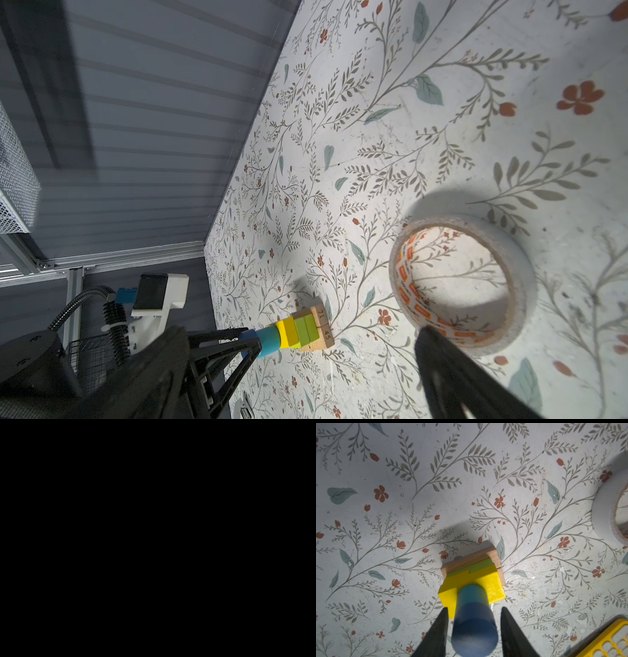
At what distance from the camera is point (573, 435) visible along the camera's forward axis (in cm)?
15.2

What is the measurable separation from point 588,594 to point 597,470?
0.168 m

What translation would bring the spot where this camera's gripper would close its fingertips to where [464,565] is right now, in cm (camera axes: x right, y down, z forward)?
(-1.0, -2.1, 7.0)

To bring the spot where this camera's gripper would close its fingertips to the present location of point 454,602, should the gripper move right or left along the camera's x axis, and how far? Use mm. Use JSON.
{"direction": "left", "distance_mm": 18}

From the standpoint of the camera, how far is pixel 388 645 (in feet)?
0.684

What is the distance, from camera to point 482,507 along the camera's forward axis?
0.547 feet

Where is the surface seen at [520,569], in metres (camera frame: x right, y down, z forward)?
(0.070, 0.041, 0.189)

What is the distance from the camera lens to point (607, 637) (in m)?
0.209

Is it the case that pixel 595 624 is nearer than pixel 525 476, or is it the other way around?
pixel 525 476

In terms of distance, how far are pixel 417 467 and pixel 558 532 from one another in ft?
0.645

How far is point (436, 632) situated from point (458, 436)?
17.3 centimetres

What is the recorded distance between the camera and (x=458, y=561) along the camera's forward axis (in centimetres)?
17.0

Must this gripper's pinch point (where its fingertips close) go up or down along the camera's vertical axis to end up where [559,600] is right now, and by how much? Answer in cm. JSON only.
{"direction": "down", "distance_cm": 3.8}

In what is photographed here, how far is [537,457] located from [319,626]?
368 mm

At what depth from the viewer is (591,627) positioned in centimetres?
21.8

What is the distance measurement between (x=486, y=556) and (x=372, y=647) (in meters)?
0.226

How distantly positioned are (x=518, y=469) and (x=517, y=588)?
0.152m

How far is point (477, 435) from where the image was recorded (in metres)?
0.149

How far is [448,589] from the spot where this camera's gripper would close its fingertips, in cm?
4.0

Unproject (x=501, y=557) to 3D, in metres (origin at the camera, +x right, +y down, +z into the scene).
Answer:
(0.041, 0.023, 0.183)

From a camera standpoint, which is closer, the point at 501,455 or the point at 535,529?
the point at 501,455

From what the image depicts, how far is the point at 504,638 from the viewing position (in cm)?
8.2

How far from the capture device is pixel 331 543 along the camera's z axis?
0.555 feet

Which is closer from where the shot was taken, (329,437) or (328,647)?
(329,437)

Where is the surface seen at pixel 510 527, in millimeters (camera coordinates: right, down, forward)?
(50, -15, 174)

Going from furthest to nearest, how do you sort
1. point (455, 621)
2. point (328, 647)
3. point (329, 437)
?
point (328, 647), point (329, 437), point (455, 621)

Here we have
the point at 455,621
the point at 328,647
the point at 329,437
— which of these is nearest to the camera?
the point at 455,621
